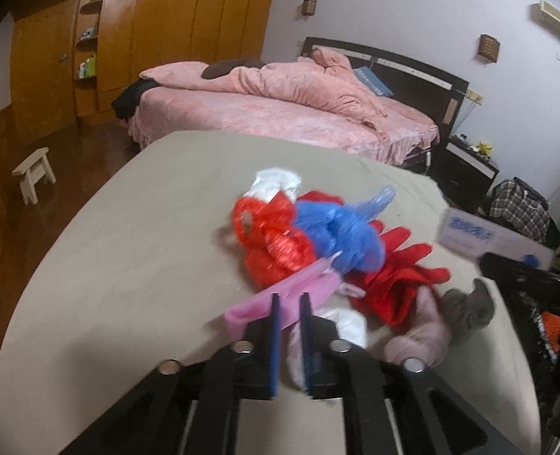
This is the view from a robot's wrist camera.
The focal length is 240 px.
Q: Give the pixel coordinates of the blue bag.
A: (339, 234)
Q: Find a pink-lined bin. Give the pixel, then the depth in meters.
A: no pink-lined bin in view
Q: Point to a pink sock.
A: (422, 340)
